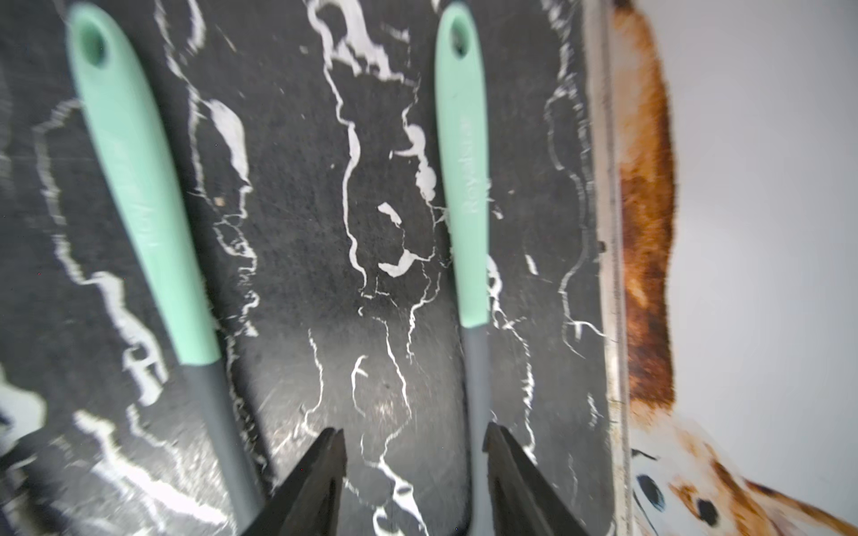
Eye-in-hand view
<question>Fingertips to the mint-handled spatula near column 120, row 110: how far? A rough figure will do.</question>
<answer>approximately 5 in</answer>
